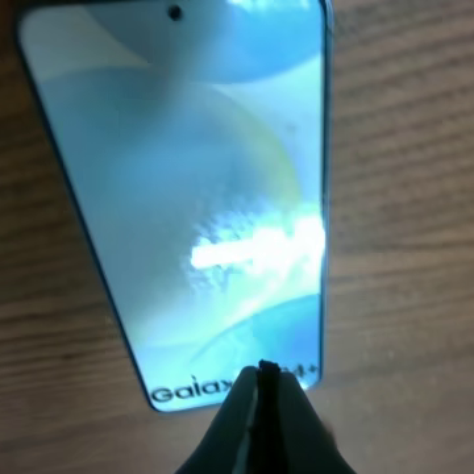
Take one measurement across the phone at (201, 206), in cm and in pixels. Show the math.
Real size ≈ 7.5 cm
Edge pixels: (74, 206), (328, 206)
Size in pixels = 328 - 74 = 254 px
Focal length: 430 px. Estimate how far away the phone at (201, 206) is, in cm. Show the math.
Depth = focal length × real size / size in pixels = 430 × 7.5 / 254 = 12.7 cm
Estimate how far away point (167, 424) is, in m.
0.200
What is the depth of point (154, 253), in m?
0.134
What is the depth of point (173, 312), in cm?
15.0
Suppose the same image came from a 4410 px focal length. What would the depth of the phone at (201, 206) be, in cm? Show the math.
Depth = focal length × real size / size in pixels = 4410 × 7.5 / 254 = 130.2 cm
